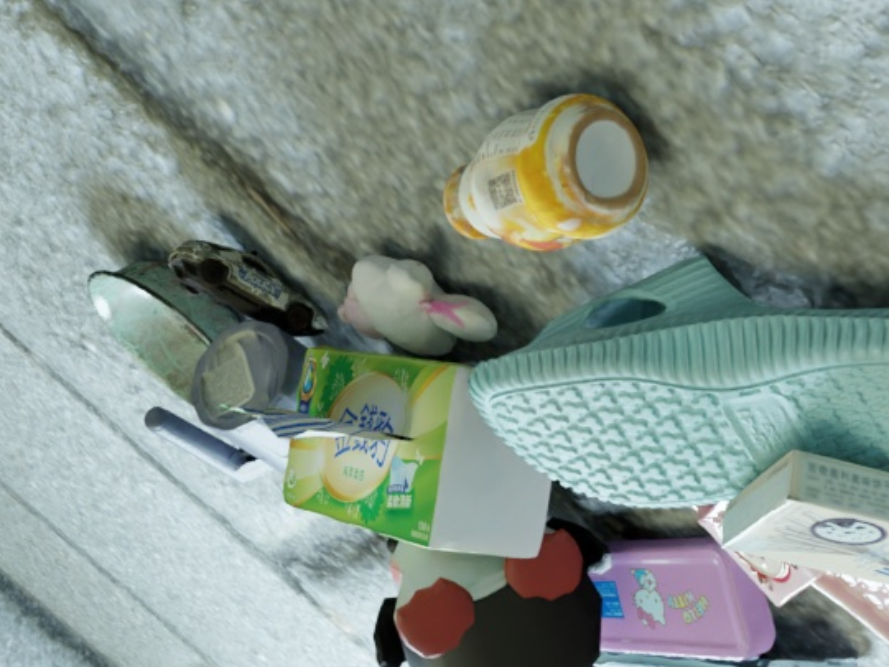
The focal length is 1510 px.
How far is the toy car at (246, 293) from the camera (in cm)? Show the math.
Edges: (172, 250), (326, 328)
Actual size ≈ 11.4 cm
Apparent size = √((326 - 172)² + (328 - 250)²) = 173 px
Distance from the camera = focal length × actual size / apparent size = 1510 × 11.4 / 173 = 99.5 cm
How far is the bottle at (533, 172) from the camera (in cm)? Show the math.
Edges: (443, 187), (648, 187)
Actual size ≈ 9.2 cm
Apparent size = 648 - 443 = 205 px
Distance from the camera = focal length × actual size / apparent size = 1510 × 9.2 / 205 = 67.8 cm
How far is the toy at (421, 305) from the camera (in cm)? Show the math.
Edges: (348, 282), (494, 336)
Actual size ≈ 9.0 cm
Apparent size = √((494 - 348)² + (336 - 282)²) = 156 px
Distance from the camera = focal length × actual size / apparent size = 1510 × 9.0 / 156 = 87.1 cm
